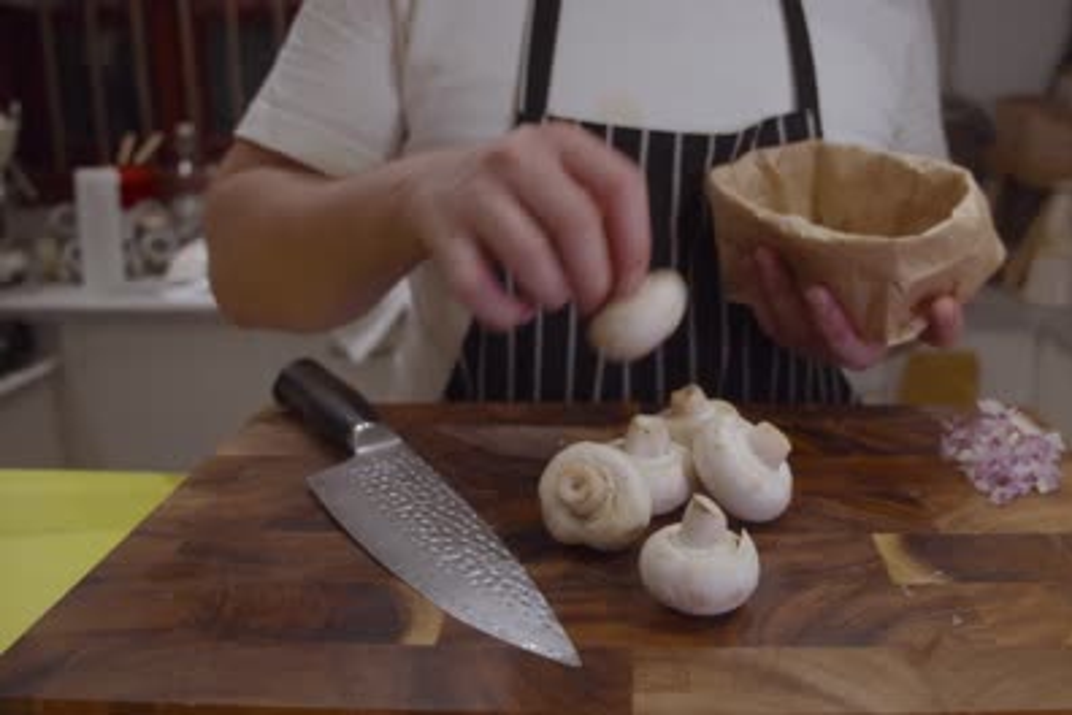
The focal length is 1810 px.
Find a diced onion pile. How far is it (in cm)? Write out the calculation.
Position in the image: (1002, 453)
Edges: (946, 429), (1059, 475)
Span in the image = √((1059 − 946)² + (475 − 429)²) = 122 px
Actual span ≈ 6.6 cm
Distance = focal length × actual span ÷ span in the image = 1810 × 6.6 ÷ 122 = 97.9 cm
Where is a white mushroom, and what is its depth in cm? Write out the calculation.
Position in the image: (699, 561)
Edges: (640, 553), (759, 572)
Span in the image = √((759 − 640)² + (572 − 553)²) = 121 px
Actual span ≈ 5.5 cm
Distance = focal length × actual span ÷ span in the image = 1810 × 5.5 ÷ 121 = 82.3 cm
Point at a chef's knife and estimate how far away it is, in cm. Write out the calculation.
Position in the image: (418, 518)
Edges: (280, 375), (569, 664)
Span in the image = √((569 − 280)² + (664 − 375)²) = 409 px
Actual span ≈ 20.7 cm
Distance = focal length × actual span ÷ span in the image = 1810 × 20.7 ÷ 409 = 91.6 cm
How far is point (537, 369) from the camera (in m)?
1.10
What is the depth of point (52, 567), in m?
0.98
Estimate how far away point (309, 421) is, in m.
1.05
